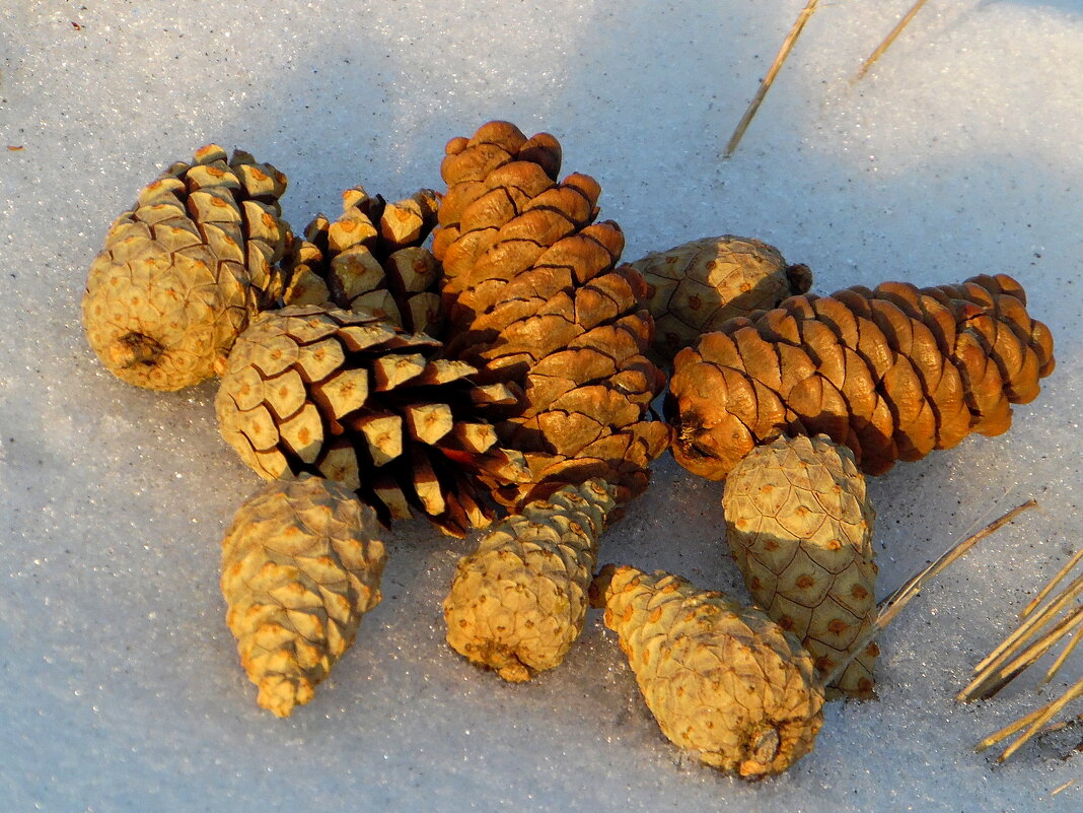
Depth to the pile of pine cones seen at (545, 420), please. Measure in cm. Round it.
About 30 cm.

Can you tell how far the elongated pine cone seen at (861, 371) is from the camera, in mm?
About 313 mm from the camera.

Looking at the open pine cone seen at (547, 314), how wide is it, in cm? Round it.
It's about 4 cm across.

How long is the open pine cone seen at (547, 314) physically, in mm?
My estimate is 75 mm.

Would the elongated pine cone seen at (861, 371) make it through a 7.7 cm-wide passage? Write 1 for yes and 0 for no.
1

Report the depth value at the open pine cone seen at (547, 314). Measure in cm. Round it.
About 30 cm.

